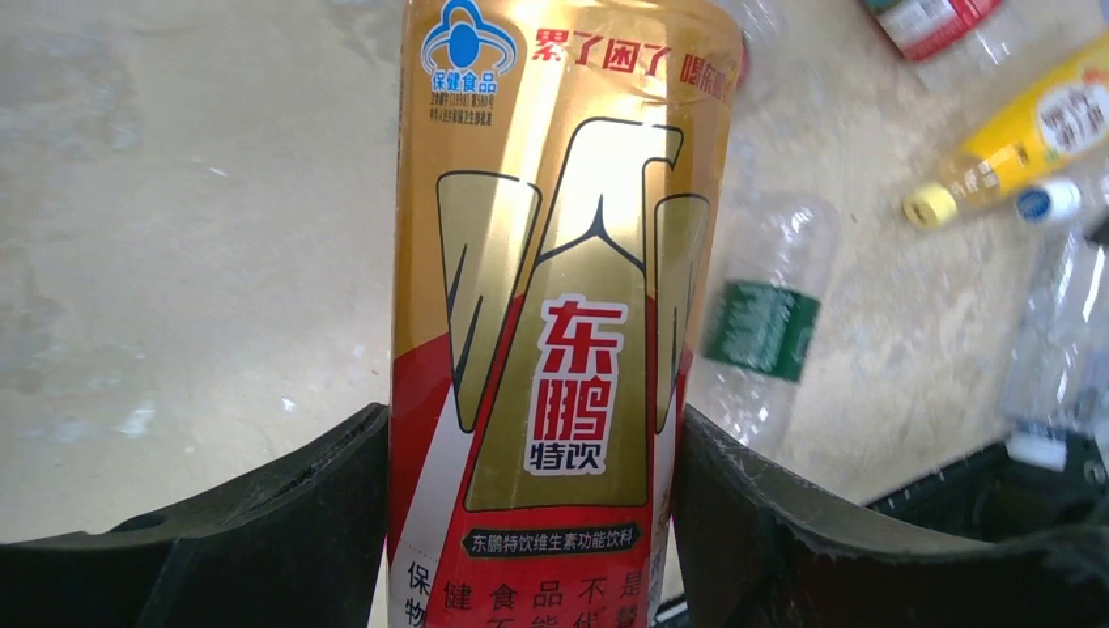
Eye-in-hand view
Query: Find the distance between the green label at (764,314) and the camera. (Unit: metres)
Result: 0.345 metres
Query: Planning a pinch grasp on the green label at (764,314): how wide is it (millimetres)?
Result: 61 millimetres
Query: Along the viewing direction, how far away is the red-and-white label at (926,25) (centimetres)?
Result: 37.9 centimetres
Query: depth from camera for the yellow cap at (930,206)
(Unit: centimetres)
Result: 39.4 centimetres
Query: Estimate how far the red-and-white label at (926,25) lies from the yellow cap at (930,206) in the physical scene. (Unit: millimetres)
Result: 121 millimetres
